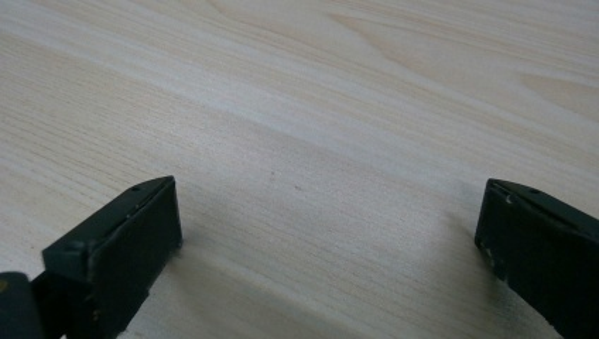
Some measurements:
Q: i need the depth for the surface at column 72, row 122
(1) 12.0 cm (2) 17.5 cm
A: (1)
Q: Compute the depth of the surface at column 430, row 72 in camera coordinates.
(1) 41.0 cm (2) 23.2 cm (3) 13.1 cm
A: (3)
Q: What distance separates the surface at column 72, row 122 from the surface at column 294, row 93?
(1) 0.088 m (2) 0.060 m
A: (1)
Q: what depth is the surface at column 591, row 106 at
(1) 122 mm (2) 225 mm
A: (1)
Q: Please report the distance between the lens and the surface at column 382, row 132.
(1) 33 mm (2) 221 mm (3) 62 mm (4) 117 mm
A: (4)
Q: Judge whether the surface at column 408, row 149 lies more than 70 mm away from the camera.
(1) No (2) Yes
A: (2)
